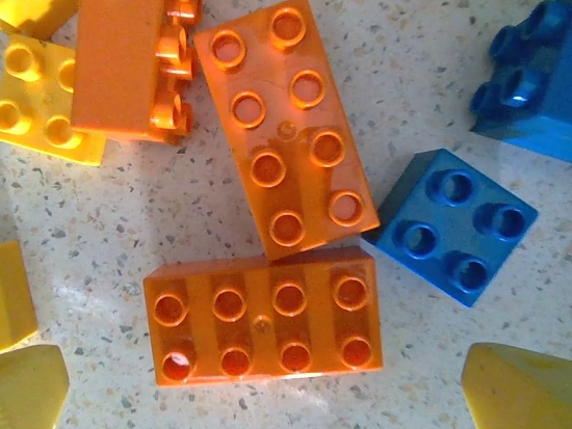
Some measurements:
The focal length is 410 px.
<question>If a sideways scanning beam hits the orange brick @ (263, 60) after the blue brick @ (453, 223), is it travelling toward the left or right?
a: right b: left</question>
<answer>b</answer>
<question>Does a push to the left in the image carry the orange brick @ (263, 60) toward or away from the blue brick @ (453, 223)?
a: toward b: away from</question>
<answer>b</answer>
